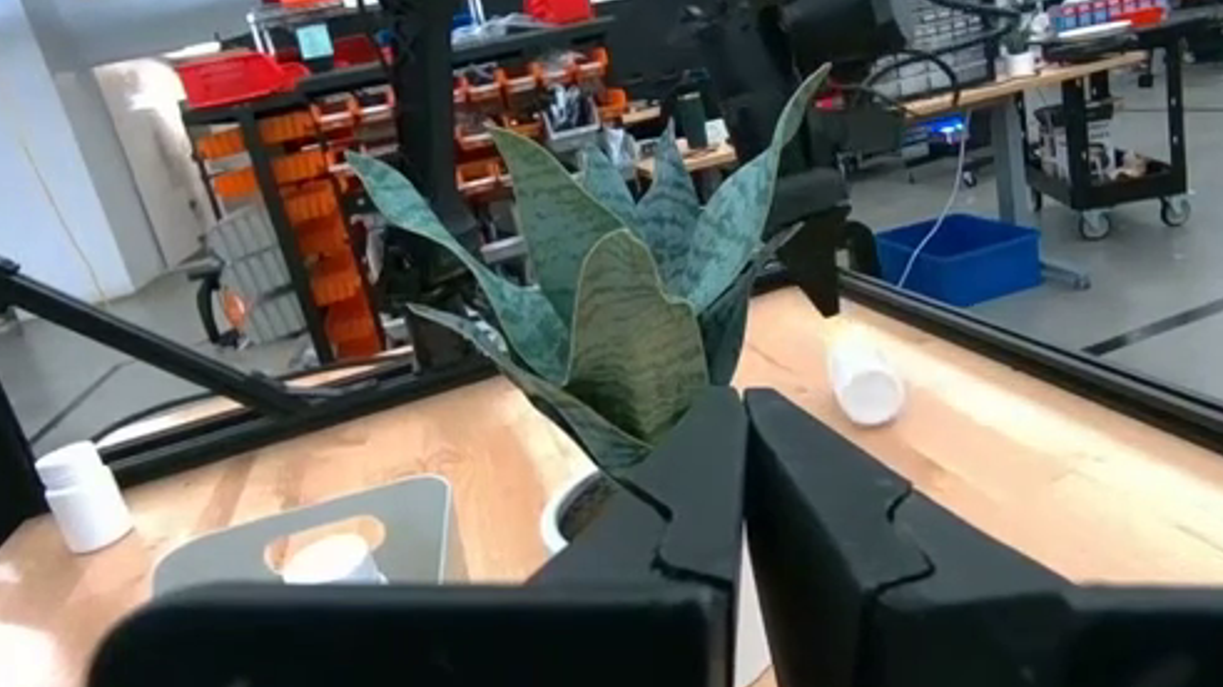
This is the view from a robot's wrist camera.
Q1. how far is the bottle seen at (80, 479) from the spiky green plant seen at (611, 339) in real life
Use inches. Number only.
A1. 20.0

